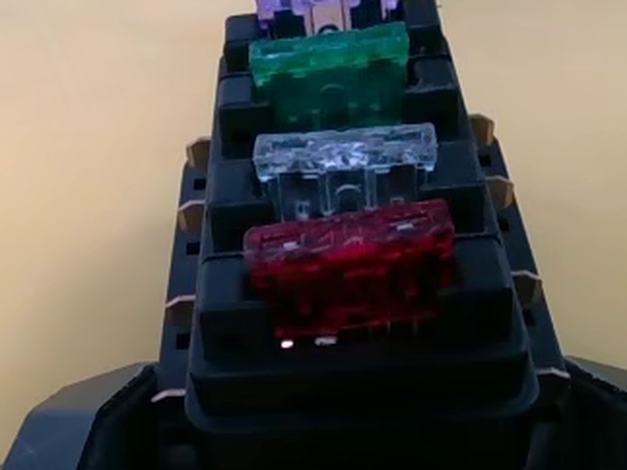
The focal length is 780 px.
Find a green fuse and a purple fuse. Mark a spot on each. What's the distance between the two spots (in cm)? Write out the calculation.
Green fuse: pixel (334, 78), depth ≈ 11.1 cm
Purple fuse: pixel (323, 0), depth ≈ 12.2 cm
Offset in the image plane ≈ 1.6 cm
Depth offset = 12.2 − 11.1 = 1.1 cm
Distance = √(offset in the image plane² + depth offset²) = √(1.6² + 1.1²) = 1.9 cm
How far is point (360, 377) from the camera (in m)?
0.08
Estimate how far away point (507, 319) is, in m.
0.08
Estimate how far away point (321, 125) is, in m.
0.11
